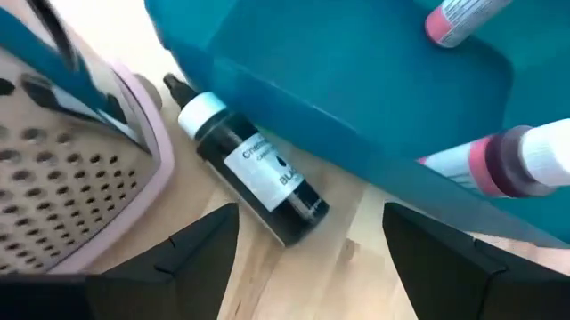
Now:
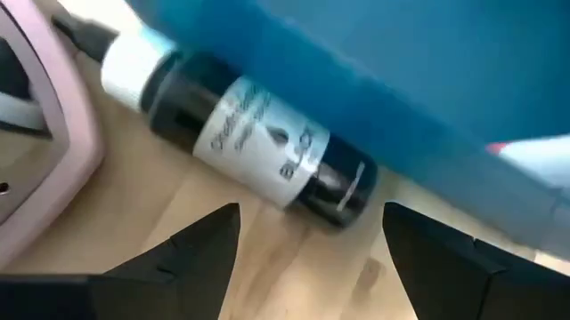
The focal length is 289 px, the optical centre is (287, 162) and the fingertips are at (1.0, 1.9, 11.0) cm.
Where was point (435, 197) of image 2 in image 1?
[386, 193]
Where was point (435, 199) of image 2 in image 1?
[387, 195]
